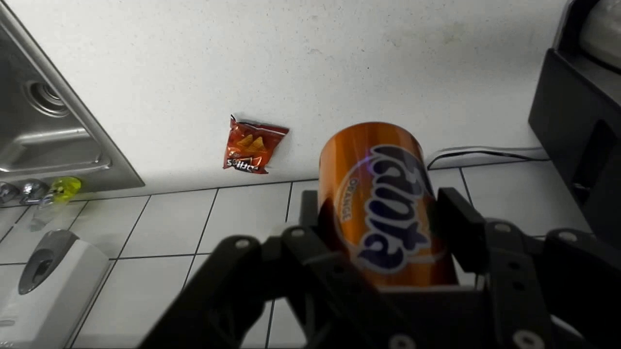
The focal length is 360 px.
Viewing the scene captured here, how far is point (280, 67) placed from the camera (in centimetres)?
67.5

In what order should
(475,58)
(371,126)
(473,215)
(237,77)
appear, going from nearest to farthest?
(473,215), (371,126), (475,58), (237,77)

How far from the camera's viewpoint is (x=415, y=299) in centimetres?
9.4

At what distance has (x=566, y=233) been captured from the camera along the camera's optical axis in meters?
0.120

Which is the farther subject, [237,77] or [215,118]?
[215,118]

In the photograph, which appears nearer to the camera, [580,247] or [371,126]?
[580,247]

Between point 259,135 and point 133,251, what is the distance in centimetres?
40.5

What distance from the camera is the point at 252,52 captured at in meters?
0.658

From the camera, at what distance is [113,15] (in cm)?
63.0

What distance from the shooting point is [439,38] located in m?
0.608

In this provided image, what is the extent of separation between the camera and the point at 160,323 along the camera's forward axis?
0.085m

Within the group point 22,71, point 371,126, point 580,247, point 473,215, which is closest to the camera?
point 580,247

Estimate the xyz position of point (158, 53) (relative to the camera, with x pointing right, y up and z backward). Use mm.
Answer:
(-292, 230, -674)

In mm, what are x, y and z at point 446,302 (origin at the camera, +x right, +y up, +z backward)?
(35, -34, -93)

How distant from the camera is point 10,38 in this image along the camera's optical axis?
692 mm

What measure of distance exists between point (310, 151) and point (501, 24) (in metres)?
0.437

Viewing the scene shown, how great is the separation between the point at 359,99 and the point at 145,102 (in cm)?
45.2

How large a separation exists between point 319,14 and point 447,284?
1.867ft

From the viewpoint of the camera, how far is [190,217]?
87.2cm

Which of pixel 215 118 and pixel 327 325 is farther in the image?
pixel 215 118

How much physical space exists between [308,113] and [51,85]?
1.805ft

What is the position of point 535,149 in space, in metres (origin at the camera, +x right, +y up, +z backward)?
(0.471, 0.054, -0.755)

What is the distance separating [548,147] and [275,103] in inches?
20.25
